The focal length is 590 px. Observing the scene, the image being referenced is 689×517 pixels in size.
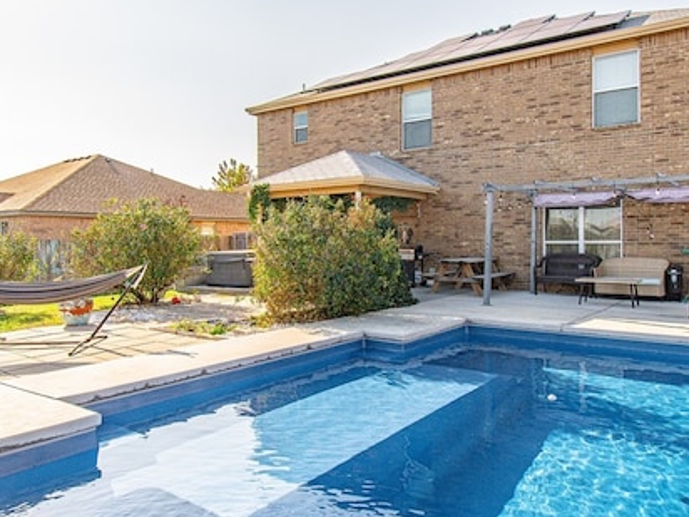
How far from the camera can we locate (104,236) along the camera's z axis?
457 inches

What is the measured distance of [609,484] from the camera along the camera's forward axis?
410 centimetres

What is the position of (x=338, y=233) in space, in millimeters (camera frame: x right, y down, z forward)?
(-101, -403, 9781)

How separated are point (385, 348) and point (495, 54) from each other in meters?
8.78

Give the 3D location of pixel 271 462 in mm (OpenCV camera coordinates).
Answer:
(-564, 1579, 4505)

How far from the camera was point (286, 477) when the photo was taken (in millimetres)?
4229

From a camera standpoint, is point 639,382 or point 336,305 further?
point 336,305

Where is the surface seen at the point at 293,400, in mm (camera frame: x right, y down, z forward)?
(-539, 1499, 6168)

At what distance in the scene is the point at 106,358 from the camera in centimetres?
685

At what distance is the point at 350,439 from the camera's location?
5.00 meters

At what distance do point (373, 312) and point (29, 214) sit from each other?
15494mm

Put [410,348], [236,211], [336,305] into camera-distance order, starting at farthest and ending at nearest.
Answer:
[236,211], [336,305], [410,348]

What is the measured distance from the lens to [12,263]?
1083 centimetres

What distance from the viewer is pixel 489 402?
19.9 ft

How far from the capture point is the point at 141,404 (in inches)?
220

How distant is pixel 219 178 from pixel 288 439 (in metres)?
48.4

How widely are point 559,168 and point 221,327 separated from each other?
8.19m

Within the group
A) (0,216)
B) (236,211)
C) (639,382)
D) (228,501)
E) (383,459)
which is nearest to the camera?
(228,501)

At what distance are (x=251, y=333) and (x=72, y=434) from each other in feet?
14.1

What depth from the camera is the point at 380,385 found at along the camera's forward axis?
6.70 m

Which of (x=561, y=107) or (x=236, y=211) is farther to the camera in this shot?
(x=236, y=211)

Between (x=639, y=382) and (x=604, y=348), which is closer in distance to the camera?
(x=639, y=382)

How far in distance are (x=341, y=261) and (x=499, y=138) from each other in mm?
6147
